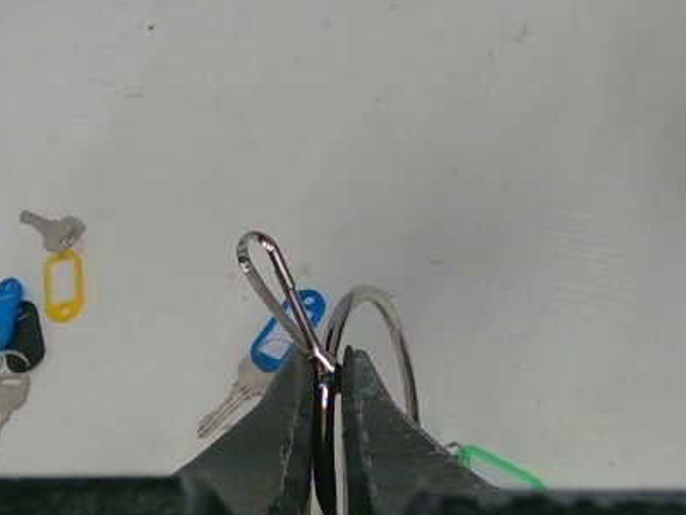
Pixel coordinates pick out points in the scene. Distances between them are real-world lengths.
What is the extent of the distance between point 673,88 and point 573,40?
0.07 meters

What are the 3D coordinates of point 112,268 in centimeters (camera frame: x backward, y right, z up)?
(-38.3, -13.2, -0.7)

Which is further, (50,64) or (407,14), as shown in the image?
(50,64)

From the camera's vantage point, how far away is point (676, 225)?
1.060 ft

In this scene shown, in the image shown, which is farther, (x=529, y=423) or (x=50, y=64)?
(x=50, y=64)

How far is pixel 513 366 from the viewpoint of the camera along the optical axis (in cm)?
30.0

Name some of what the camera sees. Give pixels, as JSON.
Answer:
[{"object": "keyring", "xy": [381, 296]}]

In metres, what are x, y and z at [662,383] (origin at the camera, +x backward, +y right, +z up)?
(-0.282, 0.135, -0.053)

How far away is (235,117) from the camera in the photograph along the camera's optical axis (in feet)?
1.42

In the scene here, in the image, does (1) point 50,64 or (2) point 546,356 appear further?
(1) point 50,64

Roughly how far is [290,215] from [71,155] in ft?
0.56

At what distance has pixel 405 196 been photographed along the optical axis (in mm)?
367

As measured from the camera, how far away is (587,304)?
12.20 inches

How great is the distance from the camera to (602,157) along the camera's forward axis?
13.96 inches

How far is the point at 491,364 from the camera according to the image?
30.3 centimetres

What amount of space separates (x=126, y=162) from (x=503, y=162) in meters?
0.23

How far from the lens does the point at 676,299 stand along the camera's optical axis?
11.88 inches

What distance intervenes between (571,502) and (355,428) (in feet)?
0.21
